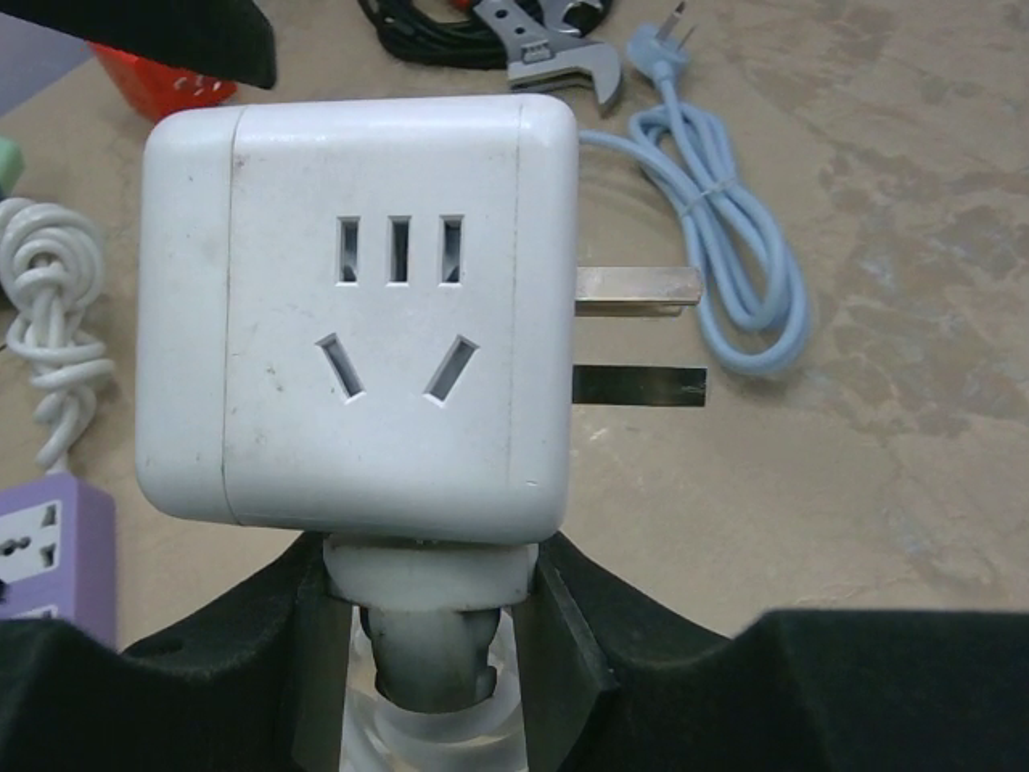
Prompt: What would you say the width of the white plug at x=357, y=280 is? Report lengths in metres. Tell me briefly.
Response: The white plug at x=357, y=280 is approximately 0.055 metres in width.

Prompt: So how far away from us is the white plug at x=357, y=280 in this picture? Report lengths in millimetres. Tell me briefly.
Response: The z-distance from the camera to the white plug at x=357, y=280 is 86 millimetres.

